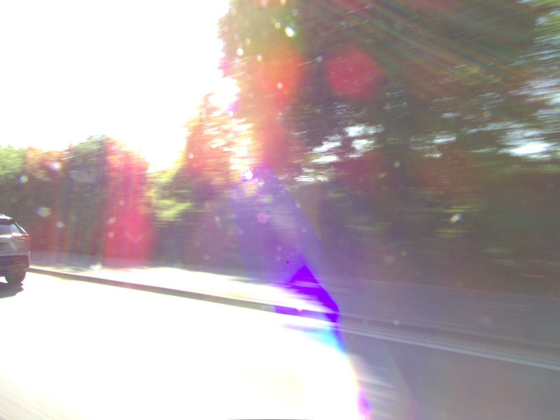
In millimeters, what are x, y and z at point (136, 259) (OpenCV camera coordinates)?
(-4758, 1585, 11220)

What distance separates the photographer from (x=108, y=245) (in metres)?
12.5

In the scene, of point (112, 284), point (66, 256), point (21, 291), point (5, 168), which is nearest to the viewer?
point (21, 291)

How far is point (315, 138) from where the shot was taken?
7511mm

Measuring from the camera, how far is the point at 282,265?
9.12 metres

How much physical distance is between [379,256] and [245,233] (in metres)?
4.07

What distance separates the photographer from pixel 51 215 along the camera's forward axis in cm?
1467

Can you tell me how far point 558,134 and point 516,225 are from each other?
13.1ft

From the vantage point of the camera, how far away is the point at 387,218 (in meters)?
9.41

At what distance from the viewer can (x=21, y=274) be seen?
6.96 m

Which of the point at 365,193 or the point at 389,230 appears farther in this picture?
the point at 389,230

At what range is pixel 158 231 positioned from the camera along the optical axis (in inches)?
455

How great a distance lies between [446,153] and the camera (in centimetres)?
755

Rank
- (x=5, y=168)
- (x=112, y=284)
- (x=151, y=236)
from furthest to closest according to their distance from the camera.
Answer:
(x=5, y=168) > (x=151, y=236) > (x=112, y=284)

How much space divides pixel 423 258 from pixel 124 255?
9819 mm

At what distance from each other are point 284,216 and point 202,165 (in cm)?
509

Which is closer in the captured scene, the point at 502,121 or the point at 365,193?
the point at 502,121

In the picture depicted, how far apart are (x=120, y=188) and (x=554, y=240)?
1309 cm

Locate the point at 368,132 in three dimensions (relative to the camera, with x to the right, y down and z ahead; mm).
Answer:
(2030, -1711, 8053)

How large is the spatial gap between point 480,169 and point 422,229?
6.87ft

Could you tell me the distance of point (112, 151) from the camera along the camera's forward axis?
14.5m

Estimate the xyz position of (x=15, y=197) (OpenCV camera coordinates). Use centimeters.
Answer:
(-1365, -63, 1729)
